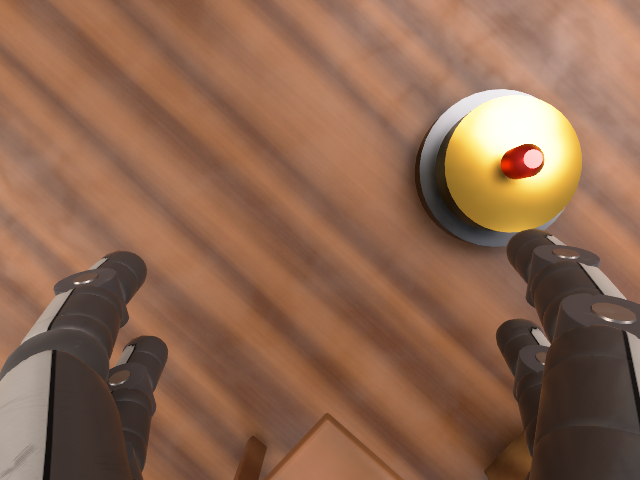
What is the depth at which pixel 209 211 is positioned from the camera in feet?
0.870

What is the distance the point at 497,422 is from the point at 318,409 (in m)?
0.140

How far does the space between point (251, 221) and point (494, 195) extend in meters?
0.170

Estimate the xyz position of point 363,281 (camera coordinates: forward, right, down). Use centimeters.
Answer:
(26.6, 3.3, 3.2)

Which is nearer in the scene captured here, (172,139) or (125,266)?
(125,266)

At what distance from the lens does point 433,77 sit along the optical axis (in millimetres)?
256

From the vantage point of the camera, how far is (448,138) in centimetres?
23.1

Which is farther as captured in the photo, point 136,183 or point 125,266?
point 136,183

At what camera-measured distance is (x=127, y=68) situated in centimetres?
26.0

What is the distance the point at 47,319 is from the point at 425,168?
0.226 meters

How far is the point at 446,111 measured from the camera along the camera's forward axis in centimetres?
24.3

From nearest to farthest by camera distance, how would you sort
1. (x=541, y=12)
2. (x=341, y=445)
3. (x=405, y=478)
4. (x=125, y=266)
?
1. (x=125, y=266)
2. (x=341, y=445)
3. (x=541, y=12)
4. (x=405, y=478)

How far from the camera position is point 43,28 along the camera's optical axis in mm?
259

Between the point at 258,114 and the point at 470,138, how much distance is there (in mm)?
150

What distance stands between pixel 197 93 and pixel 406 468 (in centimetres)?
33.2

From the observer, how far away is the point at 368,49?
255 millimetres

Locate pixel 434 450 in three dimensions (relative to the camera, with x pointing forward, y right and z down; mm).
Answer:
(273, 90, 166)

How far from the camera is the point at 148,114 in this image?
26.2cm

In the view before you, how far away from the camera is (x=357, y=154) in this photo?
0.260m

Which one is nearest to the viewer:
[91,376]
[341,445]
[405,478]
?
[91,376]

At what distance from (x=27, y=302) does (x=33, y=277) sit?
0.81 inches

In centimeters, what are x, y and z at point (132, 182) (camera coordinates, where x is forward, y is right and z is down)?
(26.5, -14.3, -4.4)

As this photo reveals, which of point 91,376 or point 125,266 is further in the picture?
point 125,266
